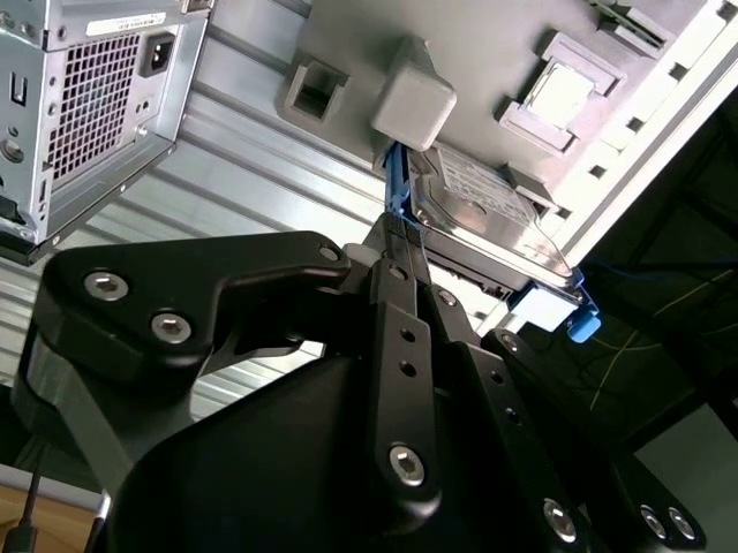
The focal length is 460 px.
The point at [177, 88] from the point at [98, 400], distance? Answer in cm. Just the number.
30.6
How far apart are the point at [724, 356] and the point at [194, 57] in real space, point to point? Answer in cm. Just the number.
179.8
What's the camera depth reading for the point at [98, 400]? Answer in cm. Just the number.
6.7
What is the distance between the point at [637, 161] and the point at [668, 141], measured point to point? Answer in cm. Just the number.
2.4
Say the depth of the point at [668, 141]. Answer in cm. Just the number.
33.2
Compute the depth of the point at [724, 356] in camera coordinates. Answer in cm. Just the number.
148.4
